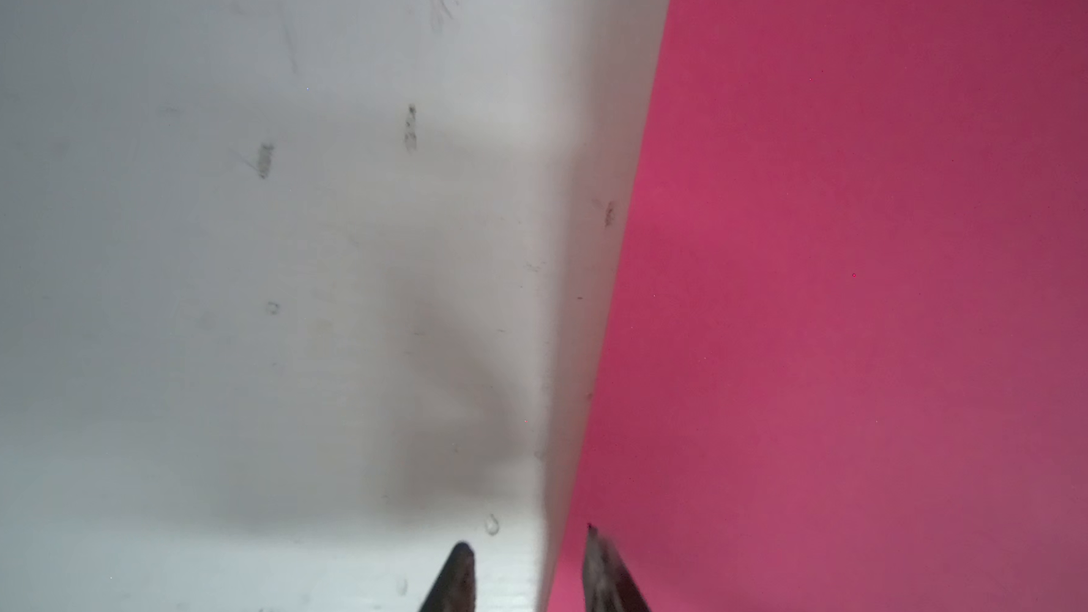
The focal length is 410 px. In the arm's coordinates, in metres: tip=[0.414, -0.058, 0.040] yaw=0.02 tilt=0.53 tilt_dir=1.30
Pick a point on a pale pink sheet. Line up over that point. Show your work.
Pale pink sheet: at (848, 474)
Spot straight below the gripper: (517, 519)
Gap right in the image ≈ 0.088 m
Gap up in the image ≈ 0.013 m
Image right, in the arm's axes = (cos(yaw), sin(yaw)) = (cos(0.02), sin(0.02)) = (1.000, 0.020)
Image up, in the arm's axes = (-sin(yaw), cos(yaw)) = (-0.020, 1.000)
Move = gap right · image right + gap up · image up = 0.088 · (1.000, 0.020) + 0.013 · (-0.020, 1.000) = (0.088, 0.015) m
Target = tip + move = (0.414, -0.058) + (0.088, 0.015) = (0.502, -0.043) m
Length of the move = √(0.088² + 0.015²) = 0.089 m
Lined up before the move (within 0.02 m)? 0.089 ≥ 0.02, so no
